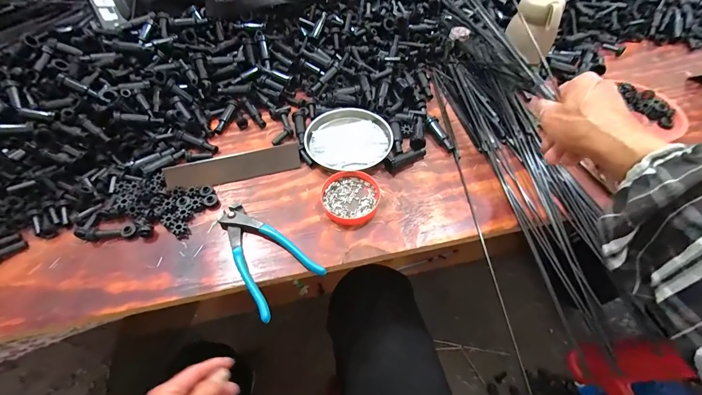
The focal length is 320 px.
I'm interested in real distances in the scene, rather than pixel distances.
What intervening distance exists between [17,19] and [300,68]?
56.3cm

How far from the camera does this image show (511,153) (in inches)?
19.52

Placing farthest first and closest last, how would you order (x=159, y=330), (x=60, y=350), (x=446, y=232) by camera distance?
(x=159, y=330) > (x=60, y=350) > (x=446, y=232)

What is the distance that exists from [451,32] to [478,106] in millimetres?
202

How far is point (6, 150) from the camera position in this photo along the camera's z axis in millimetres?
467

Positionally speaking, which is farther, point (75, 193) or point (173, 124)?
point (173, 124)

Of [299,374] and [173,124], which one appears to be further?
[299,374]

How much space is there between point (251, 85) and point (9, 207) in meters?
0.379

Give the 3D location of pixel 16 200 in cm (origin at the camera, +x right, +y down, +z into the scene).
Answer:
(-46.4, 0.5, 44.4)

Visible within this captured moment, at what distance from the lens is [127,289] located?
38.5 cm

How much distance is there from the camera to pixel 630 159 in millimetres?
259

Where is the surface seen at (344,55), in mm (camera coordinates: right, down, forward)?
(-13, -267, 602)

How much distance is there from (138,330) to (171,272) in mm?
867

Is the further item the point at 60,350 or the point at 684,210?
the point at 60,350

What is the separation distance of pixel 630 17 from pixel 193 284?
98.0 centimetres

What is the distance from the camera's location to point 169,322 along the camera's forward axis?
1.079 m

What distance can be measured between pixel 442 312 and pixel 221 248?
93.7 centimetres

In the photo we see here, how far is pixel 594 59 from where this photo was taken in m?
0.625

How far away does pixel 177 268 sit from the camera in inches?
15.80

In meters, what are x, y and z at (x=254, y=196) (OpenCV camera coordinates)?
(-0.138, -0.001, 0.460)

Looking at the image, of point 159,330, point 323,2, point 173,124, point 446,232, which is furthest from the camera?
point 159,330

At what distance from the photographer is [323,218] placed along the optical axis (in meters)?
0.433

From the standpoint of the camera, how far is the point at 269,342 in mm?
1147
